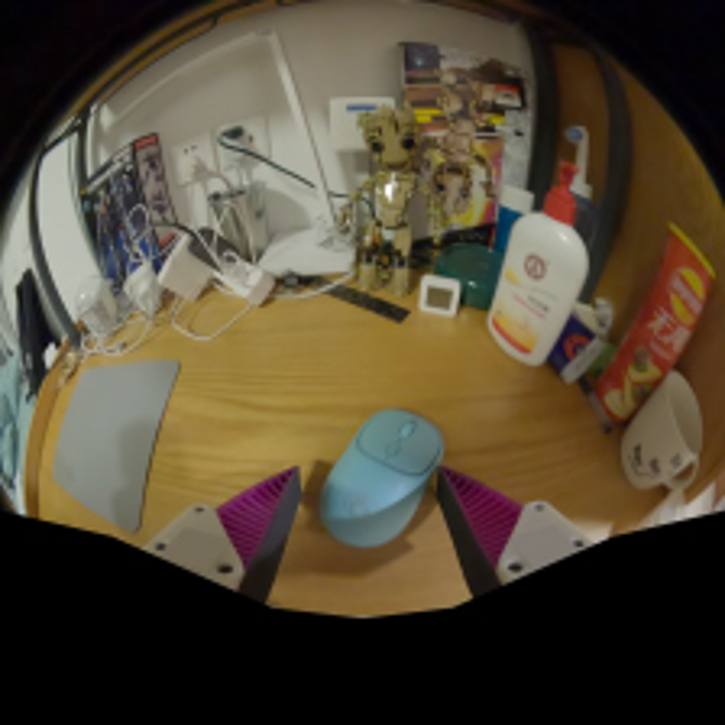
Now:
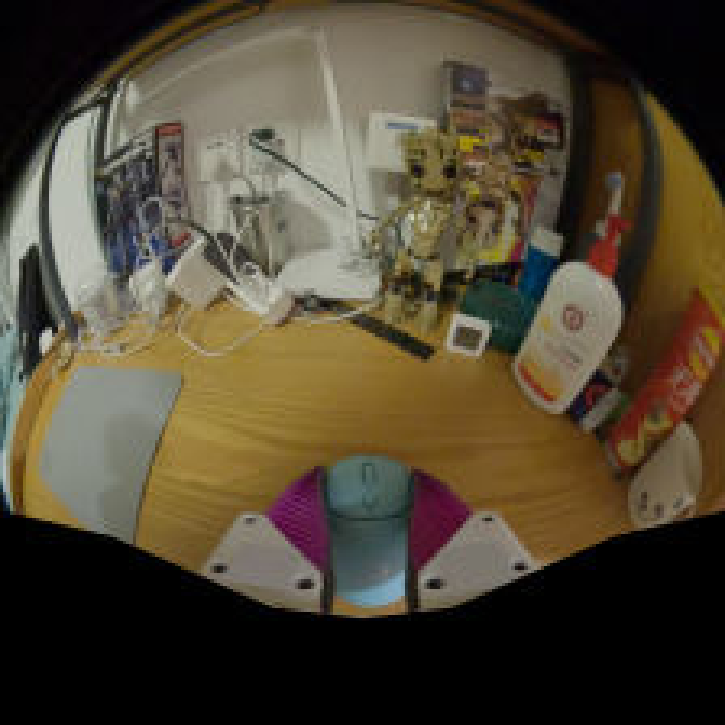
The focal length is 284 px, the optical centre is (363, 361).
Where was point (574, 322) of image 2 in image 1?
[536, 270]
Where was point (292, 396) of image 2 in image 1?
[277, 367]
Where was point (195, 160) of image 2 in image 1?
[174, 165]
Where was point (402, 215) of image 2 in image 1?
[372, 189]
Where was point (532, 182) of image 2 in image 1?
[497, 145]
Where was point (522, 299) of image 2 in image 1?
[494, 257]
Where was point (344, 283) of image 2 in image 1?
[322, 259]
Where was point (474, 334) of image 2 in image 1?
[444, 294]
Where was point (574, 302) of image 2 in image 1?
[534, 251]
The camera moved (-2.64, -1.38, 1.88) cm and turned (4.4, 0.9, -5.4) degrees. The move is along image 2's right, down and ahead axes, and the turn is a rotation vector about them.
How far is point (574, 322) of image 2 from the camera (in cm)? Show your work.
Same point in image 1: (536, 270)
Lens distortion: too large to triangulate
Depth ≈ 18.5 cm
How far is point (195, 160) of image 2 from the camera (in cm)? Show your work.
Same point in image 1: (174, 165)
Lens distortion: too large to triangulate
Depth ≈ 31.1 cm
